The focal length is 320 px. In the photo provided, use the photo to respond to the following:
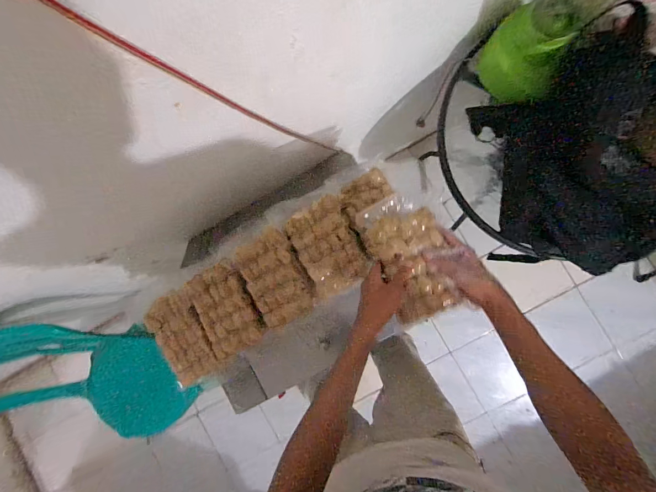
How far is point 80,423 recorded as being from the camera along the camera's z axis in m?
1.706

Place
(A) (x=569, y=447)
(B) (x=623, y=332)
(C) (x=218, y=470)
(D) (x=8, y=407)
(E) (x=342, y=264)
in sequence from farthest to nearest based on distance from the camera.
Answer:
1. (C) (x=218, y=470)
2. (B) (x=623, y=332)
3. (D) (x=8, y=407)
4. (E) (x=342, y=264)
5. (A) (x=569, y=447)

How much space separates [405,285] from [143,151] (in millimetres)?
522

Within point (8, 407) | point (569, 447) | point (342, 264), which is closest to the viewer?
point (569, 447)

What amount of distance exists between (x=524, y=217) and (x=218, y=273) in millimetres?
729

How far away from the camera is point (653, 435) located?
1.418 m

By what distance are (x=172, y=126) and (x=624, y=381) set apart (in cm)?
201.1

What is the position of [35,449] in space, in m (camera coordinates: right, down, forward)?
(-1.445, 1.009, 1.587)

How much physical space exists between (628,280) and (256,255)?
61.27 inches

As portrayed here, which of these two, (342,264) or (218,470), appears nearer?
(342,264)

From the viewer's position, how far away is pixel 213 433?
5.136 ft

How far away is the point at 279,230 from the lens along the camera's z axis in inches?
27.61

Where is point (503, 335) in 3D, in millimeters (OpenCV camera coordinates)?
(282, 144, 515)

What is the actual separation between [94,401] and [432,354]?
1.404 meters

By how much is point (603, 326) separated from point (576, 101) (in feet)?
4.211

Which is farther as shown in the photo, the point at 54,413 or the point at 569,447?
the point at 54,413

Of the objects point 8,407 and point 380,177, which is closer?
point 380,177

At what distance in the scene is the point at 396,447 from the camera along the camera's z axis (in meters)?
0.589

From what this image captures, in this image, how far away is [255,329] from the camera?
71.2 centimetres

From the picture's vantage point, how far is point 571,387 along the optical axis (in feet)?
1.484

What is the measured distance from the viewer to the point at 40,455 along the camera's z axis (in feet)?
5.220

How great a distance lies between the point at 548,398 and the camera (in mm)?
464

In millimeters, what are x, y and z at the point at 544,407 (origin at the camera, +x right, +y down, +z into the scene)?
(314, 234, 465)
